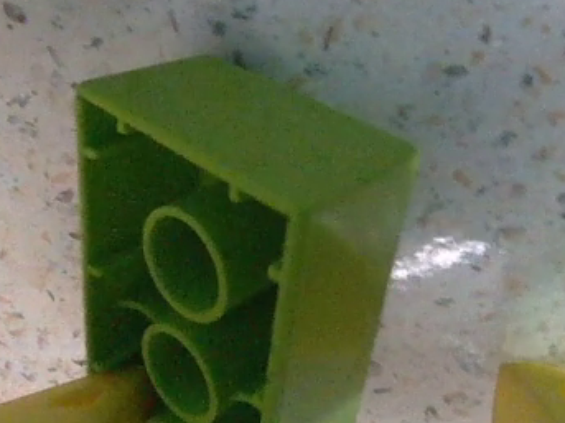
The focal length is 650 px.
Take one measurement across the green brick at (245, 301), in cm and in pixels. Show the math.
True size: about 3.5 cm
Edge pixels: (86, 301), (381, 301)
Apparent size = 381 - 86 = 295 px
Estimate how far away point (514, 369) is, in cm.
8.5
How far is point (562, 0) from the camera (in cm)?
7.3
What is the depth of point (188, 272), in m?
0.069
